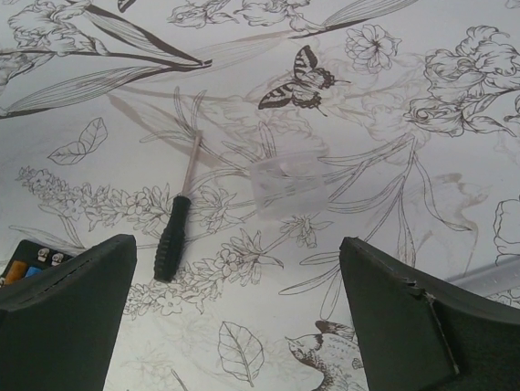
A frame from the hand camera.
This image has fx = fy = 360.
Estimate the distance from the fingertips to the screwdriver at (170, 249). Reply in plain English.

Around 6 inches to the screwdriver.

tcp to the yellow fuse along the approach axis, how far
Reply in plain English.

Around 2 inches forward.

Could you tell me how far to the left or right the yellow fuse is from the fingers? Reply in plain English.

Roughly 7 inches to the left.

